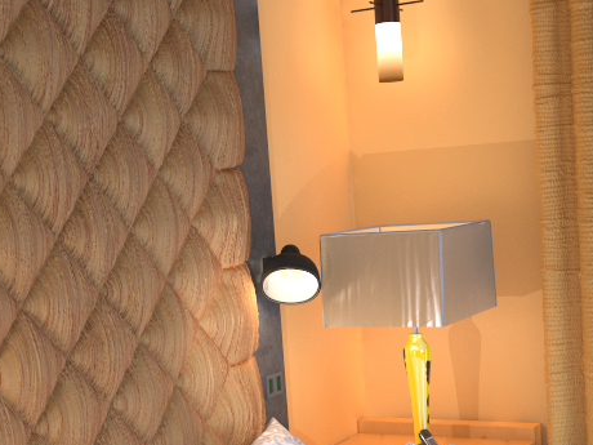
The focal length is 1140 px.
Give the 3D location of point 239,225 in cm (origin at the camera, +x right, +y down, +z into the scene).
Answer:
(-17, 1, 343)

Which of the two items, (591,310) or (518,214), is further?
(518,214)

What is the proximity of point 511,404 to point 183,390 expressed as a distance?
144 cm

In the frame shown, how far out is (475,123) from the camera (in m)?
4.12

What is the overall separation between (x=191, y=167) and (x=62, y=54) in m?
0.58

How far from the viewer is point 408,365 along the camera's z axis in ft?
12.4

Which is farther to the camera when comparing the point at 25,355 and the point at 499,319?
the point at 499,319

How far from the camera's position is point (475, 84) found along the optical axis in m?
4.11

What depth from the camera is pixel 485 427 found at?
4.07 metres

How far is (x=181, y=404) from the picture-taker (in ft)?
10.4

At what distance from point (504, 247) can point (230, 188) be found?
1167 millimetres

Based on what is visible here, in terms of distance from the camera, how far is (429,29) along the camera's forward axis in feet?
13.7

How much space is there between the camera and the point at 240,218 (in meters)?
3.44

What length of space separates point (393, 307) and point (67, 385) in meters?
1.18

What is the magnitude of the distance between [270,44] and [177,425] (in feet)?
4.56

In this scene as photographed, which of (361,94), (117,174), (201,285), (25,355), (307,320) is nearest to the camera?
(25,355)

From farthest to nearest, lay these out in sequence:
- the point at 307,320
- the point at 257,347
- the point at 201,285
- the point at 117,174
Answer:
1. the point at 307,320
2. the point at 257,347
3. the point at 201,285
4. the point at 117,174

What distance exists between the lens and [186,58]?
3.25m

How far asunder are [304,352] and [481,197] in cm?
85

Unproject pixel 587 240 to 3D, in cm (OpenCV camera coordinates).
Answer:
(95, 6, 373)

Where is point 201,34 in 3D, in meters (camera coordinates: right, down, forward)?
(-0.27, -0.54, 3.35)

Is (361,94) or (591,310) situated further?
(361,94)

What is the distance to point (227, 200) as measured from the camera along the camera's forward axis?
3.41 meters
